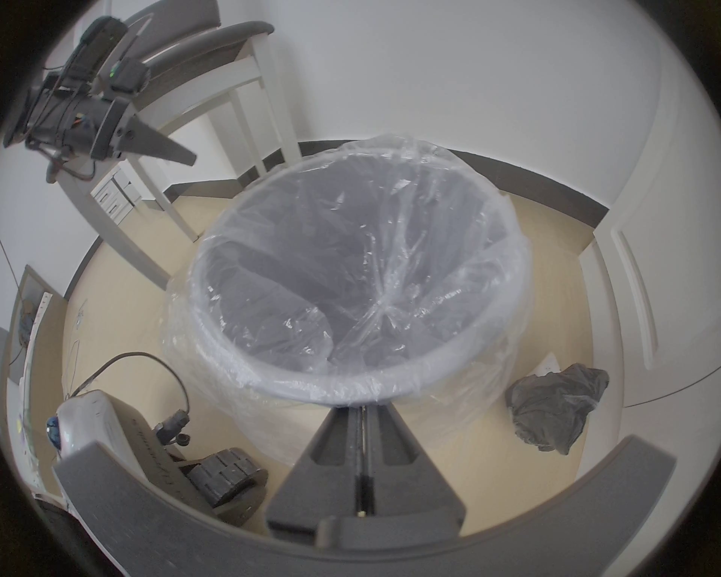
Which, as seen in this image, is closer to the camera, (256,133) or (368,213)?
(368,213)

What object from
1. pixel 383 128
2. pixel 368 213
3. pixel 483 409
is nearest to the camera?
pixel 368 213

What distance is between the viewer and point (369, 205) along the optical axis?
0.185 m

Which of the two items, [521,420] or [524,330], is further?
[524,330]

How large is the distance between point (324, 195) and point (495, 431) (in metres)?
0.391

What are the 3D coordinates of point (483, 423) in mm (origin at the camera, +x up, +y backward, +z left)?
(-203, -227, -186)

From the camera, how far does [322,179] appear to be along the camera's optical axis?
0.547 ft

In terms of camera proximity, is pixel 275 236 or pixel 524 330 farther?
pixel 524 330

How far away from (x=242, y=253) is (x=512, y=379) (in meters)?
0.405

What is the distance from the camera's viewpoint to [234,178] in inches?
21.82

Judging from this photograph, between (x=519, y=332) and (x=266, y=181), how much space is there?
0.426 metres

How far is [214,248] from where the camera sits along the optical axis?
12.4 centimetres

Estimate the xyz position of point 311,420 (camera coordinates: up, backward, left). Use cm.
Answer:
(-20.1, -26.0, 7.6)

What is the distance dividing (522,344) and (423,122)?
0.624m

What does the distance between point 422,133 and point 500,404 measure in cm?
70.0

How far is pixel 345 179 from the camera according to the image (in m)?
0.169

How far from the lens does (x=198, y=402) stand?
0.277m

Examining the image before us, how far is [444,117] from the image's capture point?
0.410 m

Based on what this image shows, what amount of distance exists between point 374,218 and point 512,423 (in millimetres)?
361

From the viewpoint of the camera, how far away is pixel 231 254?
136mm

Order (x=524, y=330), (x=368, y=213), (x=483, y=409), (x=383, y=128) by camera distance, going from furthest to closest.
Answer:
1. (x=383, y=128)
2. (x=524, y=330)
3. (x=483, y=409)
4. (x=368, y=213)

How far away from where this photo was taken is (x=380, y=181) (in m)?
0.170

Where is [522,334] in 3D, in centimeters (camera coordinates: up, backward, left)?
(-7.9, -28.2, -29.1)
